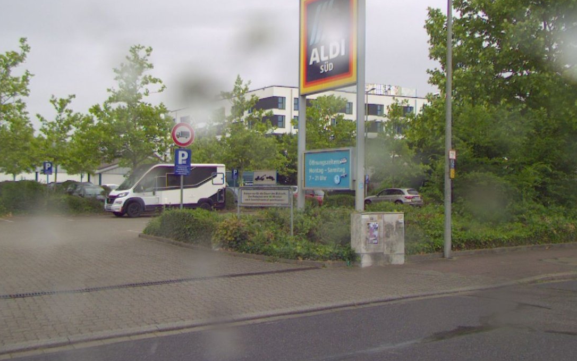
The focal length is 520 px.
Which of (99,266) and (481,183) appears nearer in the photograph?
(99,266)

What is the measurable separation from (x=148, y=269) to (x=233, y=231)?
2686 millimetres

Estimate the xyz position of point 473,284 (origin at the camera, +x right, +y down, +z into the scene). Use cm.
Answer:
(313, 172, 921)

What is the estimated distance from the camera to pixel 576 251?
13.2 metres

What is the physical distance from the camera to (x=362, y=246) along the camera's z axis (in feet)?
34.3

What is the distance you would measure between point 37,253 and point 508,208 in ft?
42.1

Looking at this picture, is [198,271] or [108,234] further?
[108,234]

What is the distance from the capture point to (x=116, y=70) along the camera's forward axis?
28681 mm

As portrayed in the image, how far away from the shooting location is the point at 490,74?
21.1 m

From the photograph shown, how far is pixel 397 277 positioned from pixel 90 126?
76.2ft

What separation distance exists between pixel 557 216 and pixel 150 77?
21.4 m

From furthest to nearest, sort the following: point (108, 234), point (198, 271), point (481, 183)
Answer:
point (481, 183) > point (108, 234) > point (198, 271)

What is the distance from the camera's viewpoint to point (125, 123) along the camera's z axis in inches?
1196

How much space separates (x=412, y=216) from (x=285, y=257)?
4.65 meters

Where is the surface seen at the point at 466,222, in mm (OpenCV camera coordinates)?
(4339, 992, 13223)

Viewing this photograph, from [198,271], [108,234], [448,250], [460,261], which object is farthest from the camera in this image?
[108,234]

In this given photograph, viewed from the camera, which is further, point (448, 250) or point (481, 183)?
point (481, 183)

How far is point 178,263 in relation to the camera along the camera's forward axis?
31.3ft

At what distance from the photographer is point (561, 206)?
16.4 metres

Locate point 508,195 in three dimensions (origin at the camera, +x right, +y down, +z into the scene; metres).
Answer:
(6.68, 0.46, 16.57)

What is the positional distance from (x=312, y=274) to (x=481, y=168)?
8.78 m

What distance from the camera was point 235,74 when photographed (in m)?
34.2

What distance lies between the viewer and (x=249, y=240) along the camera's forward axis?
438 inches
